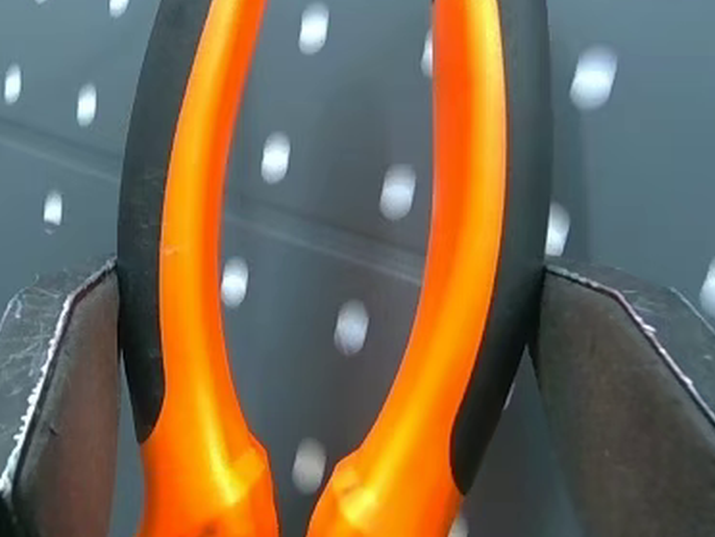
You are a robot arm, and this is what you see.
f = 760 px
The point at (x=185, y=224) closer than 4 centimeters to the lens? No.
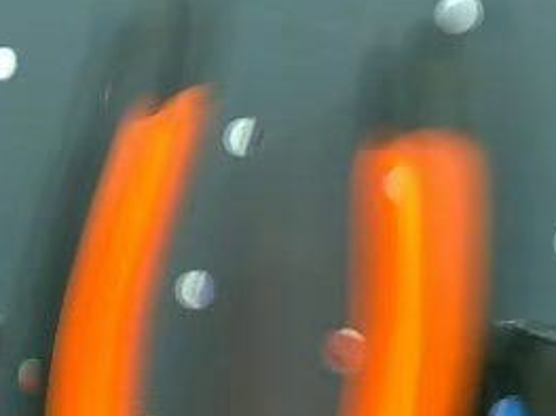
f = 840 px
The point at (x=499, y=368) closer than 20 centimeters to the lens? Yes.
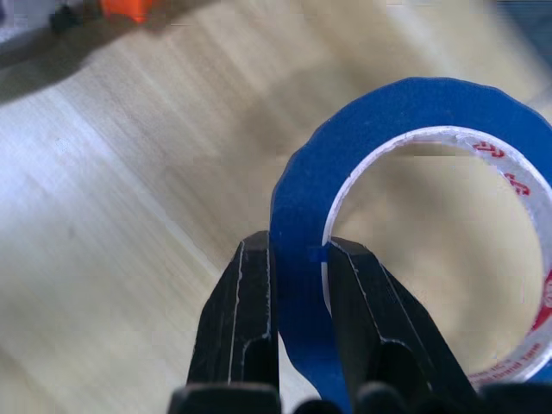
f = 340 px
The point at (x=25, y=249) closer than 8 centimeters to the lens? No.
